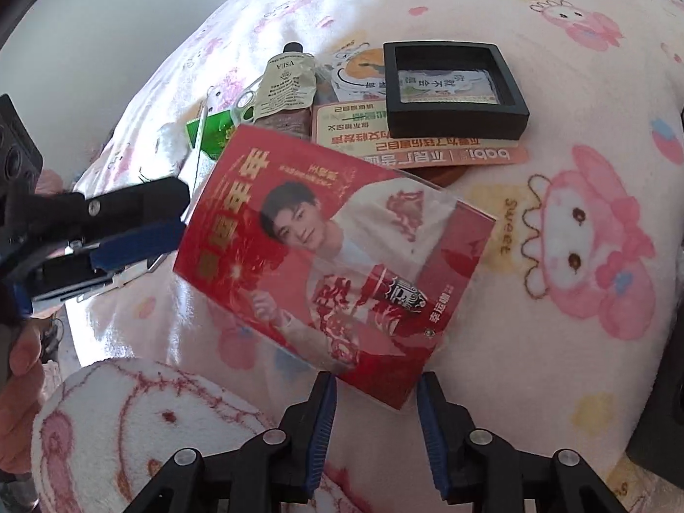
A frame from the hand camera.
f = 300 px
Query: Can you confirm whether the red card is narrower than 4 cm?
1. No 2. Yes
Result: 1
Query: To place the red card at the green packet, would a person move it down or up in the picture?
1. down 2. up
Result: 2
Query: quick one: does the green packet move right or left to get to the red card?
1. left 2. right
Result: 2
